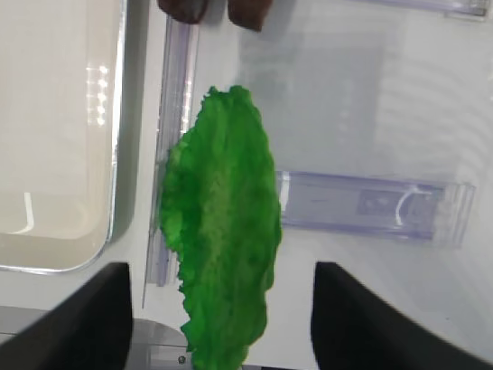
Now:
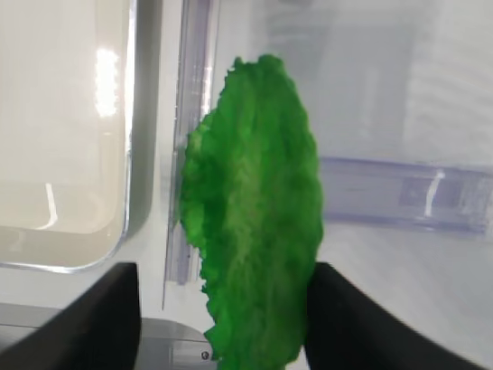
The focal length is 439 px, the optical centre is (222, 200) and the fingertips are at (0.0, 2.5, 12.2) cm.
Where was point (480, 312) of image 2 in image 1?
[431, 311]
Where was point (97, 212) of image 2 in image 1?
[82, 219]
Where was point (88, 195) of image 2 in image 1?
[74, 203]
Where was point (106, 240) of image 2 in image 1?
[90, 245]
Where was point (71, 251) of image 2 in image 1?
[56, 254]
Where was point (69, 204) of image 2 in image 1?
[52, 211]
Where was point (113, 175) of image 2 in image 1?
[98, 184]
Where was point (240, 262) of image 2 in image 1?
[213, 262]
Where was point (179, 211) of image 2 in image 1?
[159, 218]
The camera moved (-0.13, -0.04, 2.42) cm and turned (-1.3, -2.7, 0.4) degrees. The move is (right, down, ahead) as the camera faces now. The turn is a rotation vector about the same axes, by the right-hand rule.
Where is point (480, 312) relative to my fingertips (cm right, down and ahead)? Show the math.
Match in image 1: (431, 311)
Lens distortion: small
Without the rotation = (431, 311) rotated by (1.3, 2.7, -0.4) degrees = (456, 301)
Parallax in x = 456 - 480 = -24 px
Pixels from centre = 456 - 222 = 234 px
Depth = (focal length * move right - pixels from centre * move ahead) / parallax = (439 * (-0.13) - 234 * 2.42) / (-24) = (-57.07 - 566.28) / (-24) = -623.35 / (-24) = 26.0 cm
Right of the camera: about 15.1 cm
Down from the camera: about 6.5 cm
Offset = (right, down, depth) - fingertips = (15.1, 6.5, 26.0) - (0.0, 2.5, 12.2) = (15.1, 4.0, 13.8) cm
Is that point where the fingertips would close? no
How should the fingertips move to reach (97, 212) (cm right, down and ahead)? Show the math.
Match in image 1: (82, 219)
Lens distortion: small
Without the rotation = (82, 219) rotated by (1.3, 2.7, -0.4) degrees = (105, 210)
Parallax in x = 105 - 97 = 8 px, too small to triangulate
Depth: about 23.3 cm
Right of the camera = (x - centre x) * depth / focal length = (97 - 222) * 23.3 / 439 = -6.6 cm
Down from the camera = (y - centre y) * depth / focal length = (212 - 200) * 23.3 / 439 = 0.6 cm
Offset = (right, down, depth) - fingertips = (-6.6, 0.6, 23.3) - (0.0, 2.5, 12.2) = (-6.6, -1.9, 11.1) cm
Is that point where the fingertips would close? no
